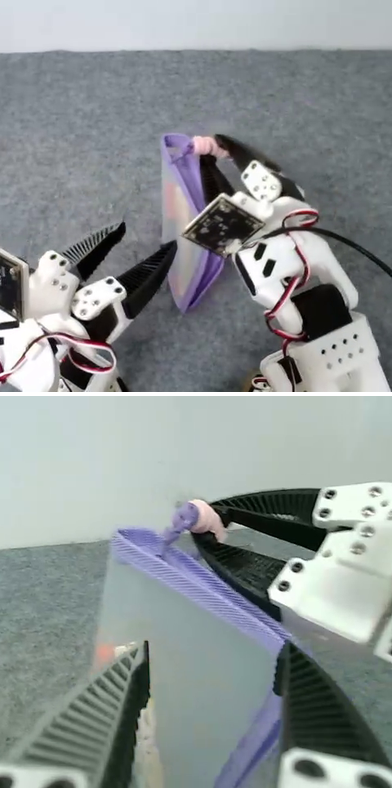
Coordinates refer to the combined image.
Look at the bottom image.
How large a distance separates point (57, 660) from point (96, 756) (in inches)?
12.84

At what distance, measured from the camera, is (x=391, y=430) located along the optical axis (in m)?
0.750

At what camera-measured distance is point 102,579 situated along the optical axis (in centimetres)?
50.7

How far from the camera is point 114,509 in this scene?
1.850ft

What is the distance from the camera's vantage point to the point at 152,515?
0.608m

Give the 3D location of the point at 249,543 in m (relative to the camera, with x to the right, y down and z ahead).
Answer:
(0.099, -0.090, 0.690)

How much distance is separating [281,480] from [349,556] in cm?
60.3

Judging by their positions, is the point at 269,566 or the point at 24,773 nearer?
the point at 24,773

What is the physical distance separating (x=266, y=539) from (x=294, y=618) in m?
0.572

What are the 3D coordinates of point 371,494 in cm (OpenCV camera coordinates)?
(8.0, -4.5, 17.3)

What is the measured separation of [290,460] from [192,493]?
209mm

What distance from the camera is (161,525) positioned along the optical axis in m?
0.629

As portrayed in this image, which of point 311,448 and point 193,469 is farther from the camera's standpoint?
point 311,448

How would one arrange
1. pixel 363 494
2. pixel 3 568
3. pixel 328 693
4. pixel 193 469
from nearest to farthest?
pixel 328 693 < pixel 363 494 < pixel 3 568 < pixel 193 469

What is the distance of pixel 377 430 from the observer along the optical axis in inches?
29.12

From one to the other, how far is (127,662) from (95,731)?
0.033m

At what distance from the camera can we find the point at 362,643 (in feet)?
0.485

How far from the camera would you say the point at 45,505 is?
0.504 m

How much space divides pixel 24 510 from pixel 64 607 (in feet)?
0.514

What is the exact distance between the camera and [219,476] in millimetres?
633

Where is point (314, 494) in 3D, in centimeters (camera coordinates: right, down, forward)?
(6.0, -4.9, 19.0)

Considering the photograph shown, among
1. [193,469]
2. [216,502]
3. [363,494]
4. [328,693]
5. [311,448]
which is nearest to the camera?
[328,693]

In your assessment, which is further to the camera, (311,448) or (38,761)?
(311,448)
